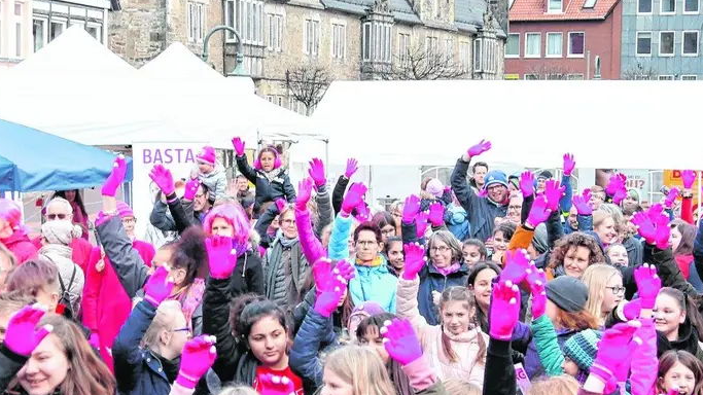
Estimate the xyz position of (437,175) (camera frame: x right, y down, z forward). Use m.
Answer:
(1.45, -0.37, 26.79)

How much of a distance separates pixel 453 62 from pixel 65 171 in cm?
6700

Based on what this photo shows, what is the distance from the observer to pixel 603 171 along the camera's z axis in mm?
23100

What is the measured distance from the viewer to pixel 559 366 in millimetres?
5927

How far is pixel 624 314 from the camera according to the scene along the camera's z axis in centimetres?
569

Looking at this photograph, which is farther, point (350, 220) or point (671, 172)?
point (671, 172)

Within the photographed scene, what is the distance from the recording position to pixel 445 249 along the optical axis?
10.3 m

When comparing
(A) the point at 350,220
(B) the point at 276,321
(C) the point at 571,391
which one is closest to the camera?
(C) the point at 571,391

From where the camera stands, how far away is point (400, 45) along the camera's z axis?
7518 centimetres

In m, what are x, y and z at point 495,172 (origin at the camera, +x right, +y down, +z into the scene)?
(1.60, -0.28, 17.81)

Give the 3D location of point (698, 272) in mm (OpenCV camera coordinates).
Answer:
(2388, 513, 10986)

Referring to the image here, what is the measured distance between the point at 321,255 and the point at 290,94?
5440cm

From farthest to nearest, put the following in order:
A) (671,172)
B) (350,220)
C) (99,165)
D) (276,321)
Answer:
(671,172)
(99,165)
(350,220)
(276,321)

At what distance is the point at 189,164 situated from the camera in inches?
642

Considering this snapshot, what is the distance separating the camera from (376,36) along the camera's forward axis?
238ft

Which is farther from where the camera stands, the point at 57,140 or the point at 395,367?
the point at 57,140

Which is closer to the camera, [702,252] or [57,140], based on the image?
[702,252]

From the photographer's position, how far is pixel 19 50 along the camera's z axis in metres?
47.5

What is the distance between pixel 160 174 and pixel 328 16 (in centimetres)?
5886

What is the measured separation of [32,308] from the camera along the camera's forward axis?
4.94 metres

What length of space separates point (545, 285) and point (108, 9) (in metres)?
48.6

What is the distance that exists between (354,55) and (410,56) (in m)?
4.51

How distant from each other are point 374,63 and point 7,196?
189ft
